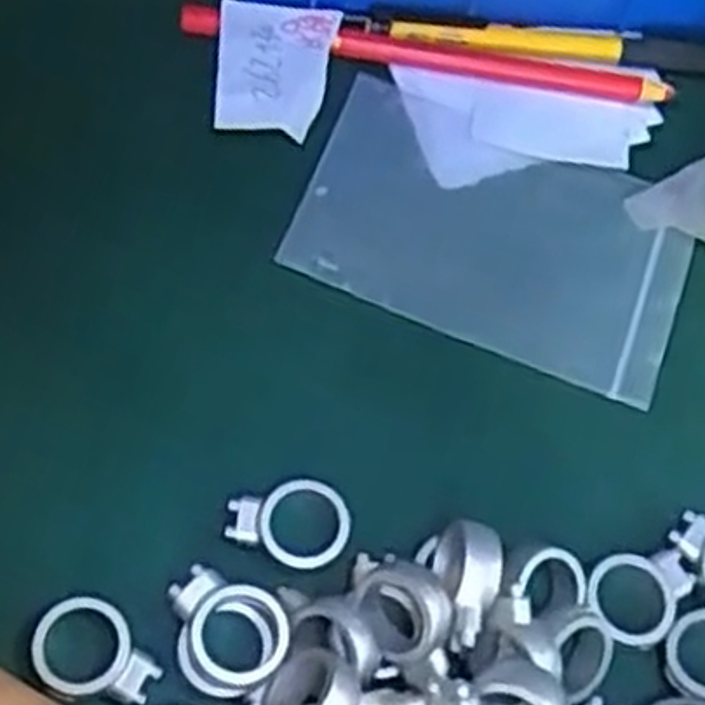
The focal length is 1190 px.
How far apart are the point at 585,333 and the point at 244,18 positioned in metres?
0.159

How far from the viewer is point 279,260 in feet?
1.242

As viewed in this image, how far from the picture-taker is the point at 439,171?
0.403 metres

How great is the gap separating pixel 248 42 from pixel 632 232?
0.475 feet

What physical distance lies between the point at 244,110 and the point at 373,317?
3.21 inches

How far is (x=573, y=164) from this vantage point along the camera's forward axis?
1.331 ft

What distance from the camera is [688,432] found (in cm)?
37.0

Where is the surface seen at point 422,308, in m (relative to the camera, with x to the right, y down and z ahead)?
(0.022, -0.014, 0.379)

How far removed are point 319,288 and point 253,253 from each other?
0.94 inches

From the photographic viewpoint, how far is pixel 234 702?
1.034ft

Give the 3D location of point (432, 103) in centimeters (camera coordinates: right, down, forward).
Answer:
(2.8, -8.6, 41.1)

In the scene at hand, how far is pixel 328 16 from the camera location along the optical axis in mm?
408

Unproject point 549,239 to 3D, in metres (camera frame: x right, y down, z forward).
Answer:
(0.065, -0.037, 0.393)

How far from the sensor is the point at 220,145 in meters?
0.391

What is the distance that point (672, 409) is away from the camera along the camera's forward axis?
0.373 metres

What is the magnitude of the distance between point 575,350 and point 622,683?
10.1 cm

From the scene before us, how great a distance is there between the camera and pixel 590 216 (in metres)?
0.398
